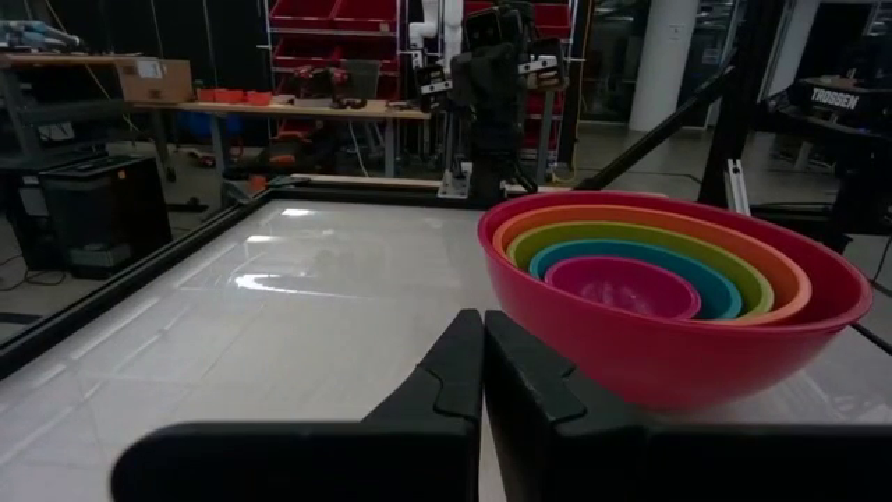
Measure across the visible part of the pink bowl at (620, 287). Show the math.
Real size ≈ 11.6 cm
Opposite edges: (552, 264), (702, 304)
Size in pixels = sqrt((702 - 552)^2 + (304 - 264)^2) = 155 px
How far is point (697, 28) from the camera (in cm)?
465.5
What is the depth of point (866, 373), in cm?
38.4
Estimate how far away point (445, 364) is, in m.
0.075
